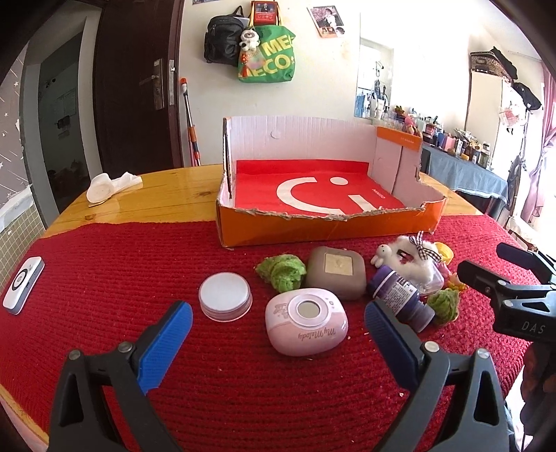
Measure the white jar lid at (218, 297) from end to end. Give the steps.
Physical size: about 3.7 cm
Edges: (199, 303), (250, 290)
Size in pixels = sqrt((250 - 199)^2 + (303 - 290)^2) = 53 px
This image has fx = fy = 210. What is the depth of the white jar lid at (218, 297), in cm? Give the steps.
Depth = focal length * physical size / size in pixels = 210 * 3.7 / 53 = 14.7 cm
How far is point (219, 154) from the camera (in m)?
1.278
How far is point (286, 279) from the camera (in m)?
0.148
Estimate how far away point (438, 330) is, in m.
0.124
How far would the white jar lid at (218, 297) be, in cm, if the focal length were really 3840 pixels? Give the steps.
Depth = focal length * physical size / size in pixels = 3840 * 3.7 / 53 = 268.1 cm
